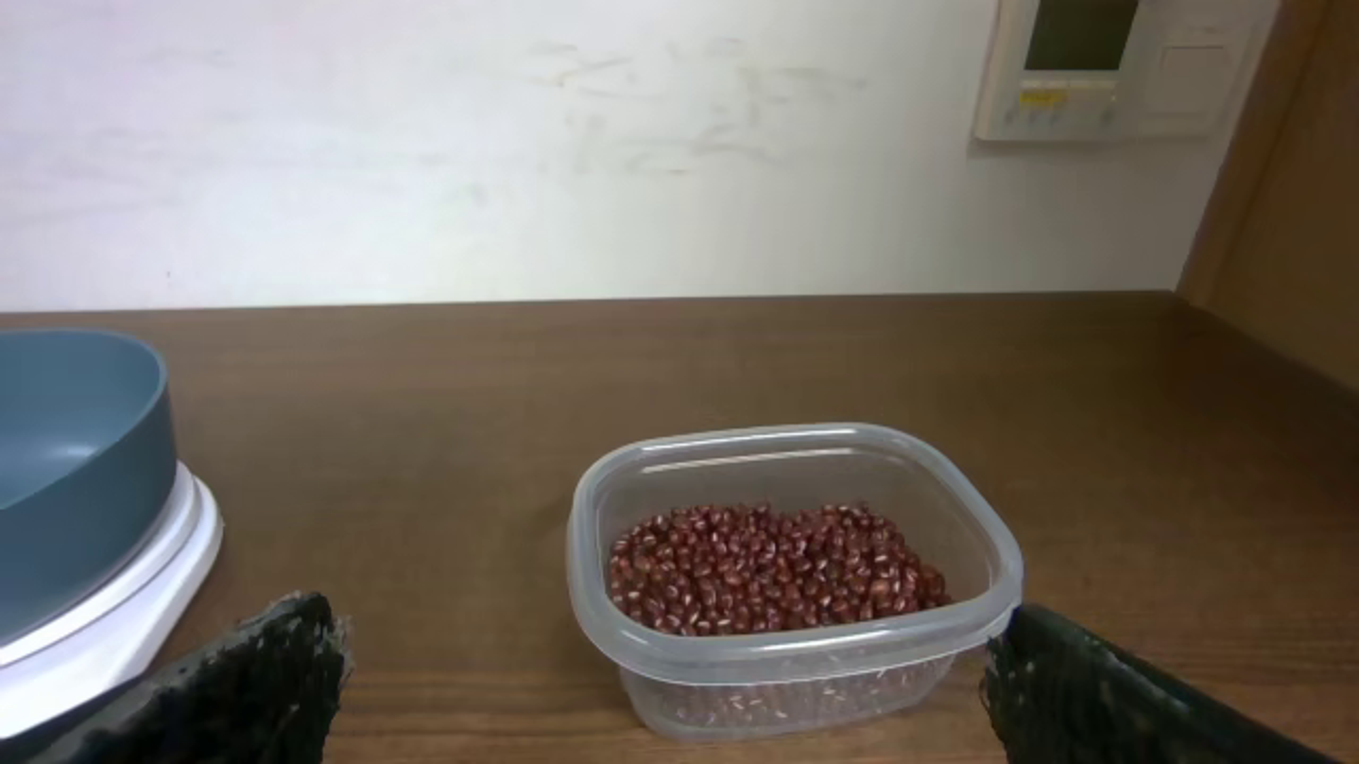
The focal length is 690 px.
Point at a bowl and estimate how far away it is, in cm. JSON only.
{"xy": [701, 686], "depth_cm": 22.0}
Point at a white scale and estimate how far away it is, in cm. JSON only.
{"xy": [92, 648], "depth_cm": 26.4}
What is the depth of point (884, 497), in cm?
31.4
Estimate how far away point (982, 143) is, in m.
0.587
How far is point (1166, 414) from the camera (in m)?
0.473
